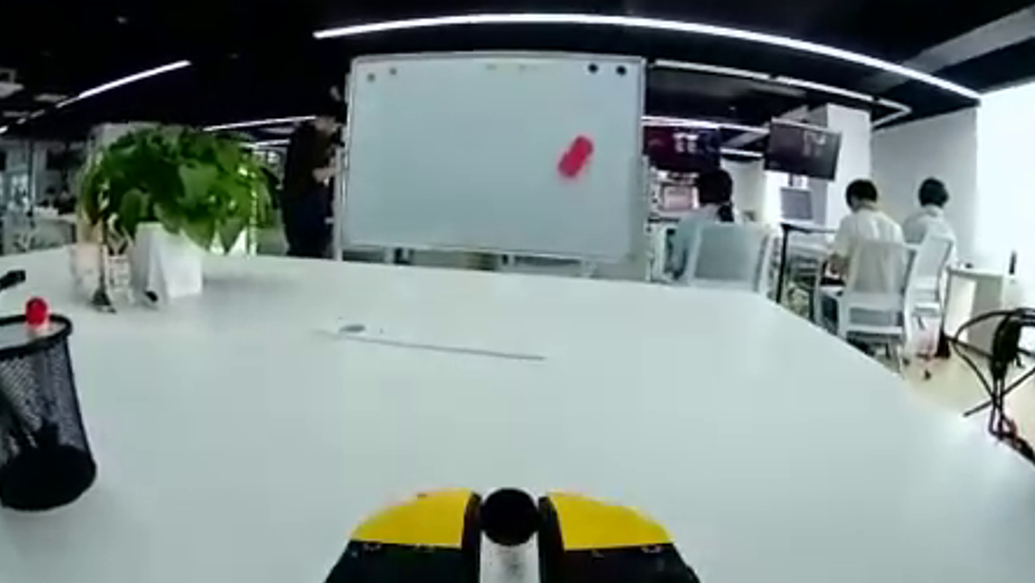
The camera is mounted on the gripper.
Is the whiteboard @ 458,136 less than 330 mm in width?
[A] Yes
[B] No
B
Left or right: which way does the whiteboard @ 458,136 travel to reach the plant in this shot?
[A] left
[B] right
A
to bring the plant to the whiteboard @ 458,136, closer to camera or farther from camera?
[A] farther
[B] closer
A
